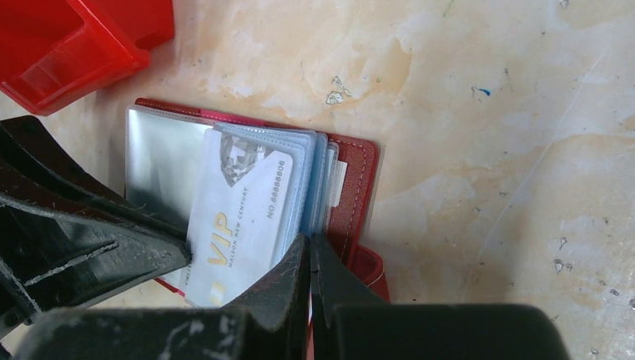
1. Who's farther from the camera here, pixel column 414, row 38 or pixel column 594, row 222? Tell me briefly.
That would be pixel column 414, row 38.
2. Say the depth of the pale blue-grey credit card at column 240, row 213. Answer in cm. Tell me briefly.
Maybe 16.1cm.
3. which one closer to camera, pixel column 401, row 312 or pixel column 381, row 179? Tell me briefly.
Going with pixel column 401, row 312.
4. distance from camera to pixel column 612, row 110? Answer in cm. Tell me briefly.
Roughly 10.4cm.
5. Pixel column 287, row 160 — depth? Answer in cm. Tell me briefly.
I'd estimate 14.6cm.
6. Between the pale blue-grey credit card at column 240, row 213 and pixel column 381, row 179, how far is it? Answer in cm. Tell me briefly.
Straight line: 6.4cm.
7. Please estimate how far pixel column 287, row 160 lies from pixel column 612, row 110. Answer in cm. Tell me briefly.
Somewhere around 10.8cm.
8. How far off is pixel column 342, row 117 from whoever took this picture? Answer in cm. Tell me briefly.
Close to 15.2cm.
